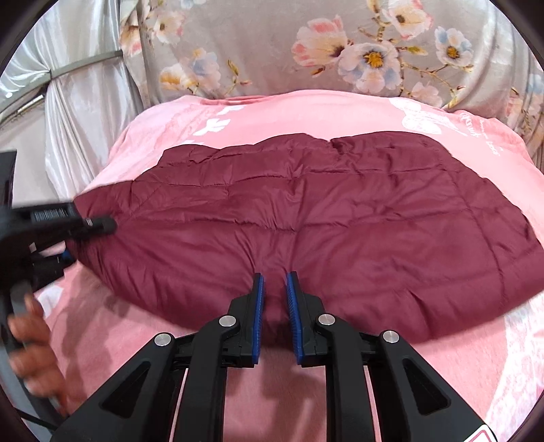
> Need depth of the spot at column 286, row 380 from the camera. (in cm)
10.0 cm
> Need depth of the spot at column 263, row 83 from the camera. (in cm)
60.0 cm
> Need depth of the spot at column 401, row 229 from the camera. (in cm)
13.3 cm
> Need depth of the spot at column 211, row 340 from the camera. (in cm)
6.4 cm
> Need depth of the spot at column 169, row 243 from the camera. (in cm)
14.9 cm
